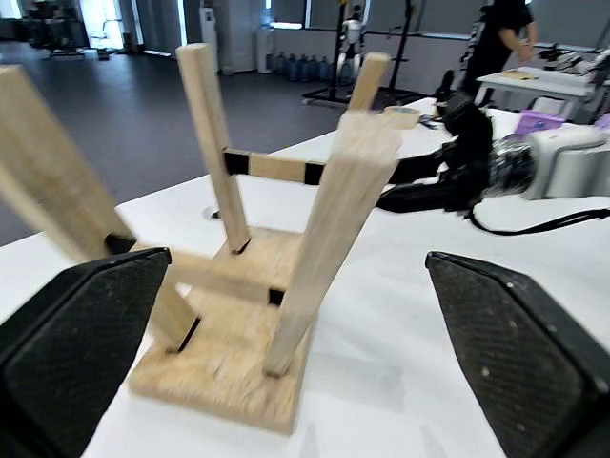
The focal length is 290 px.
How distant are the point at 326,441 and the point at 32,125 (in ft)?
0.882

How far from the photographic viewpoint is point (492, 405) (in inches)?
2.58

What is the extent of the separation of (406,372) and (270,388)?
13.3cm

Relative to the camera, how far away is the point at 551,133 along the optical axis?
26.6cm

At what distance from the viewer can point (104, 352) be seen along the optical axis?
2.67 inches

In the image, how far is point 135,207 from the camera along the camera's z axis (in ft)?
1.549

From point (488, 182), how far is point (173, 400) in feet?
1.084

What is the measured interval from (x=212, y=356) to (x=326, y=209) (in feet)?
0.638

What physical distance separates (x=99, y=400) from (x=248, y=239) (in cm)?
30.5

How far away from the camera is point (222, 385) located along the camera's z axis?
228 millimetres

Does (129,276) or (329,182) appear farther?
(329,182)

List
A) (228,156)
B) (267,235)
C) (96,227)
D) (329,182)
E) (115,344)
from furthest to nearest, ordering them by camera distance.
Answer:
(267,235), (228,156), (96,227), (329,182), (115,344)

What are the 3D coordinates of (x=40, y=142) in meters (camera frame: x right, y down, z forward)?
(-0.125, -0.048, 0.135)

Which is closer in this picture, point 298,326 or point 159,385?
point 298,326

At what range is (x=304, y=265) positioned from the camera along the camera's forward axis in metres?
0.136

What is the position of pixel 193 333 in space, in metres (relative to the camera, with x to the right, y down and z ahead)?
(-0.101, 0.081, 0.263)

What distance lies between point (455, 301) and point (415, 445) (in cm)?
21.1

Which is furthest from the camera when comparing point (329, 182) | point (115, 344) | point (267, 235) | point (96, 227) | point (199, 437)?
point (267, 235)

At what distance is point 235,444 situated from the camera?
0.715 feet

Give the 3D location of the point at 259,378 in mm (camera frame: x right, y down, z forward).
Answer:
(-37, 109, 234)

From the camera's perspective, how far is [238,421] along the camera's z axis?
226 millimetres

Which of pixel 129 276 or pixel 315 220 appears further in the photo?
pixel 315 220

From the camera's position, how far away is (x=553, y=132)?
0.266 metres
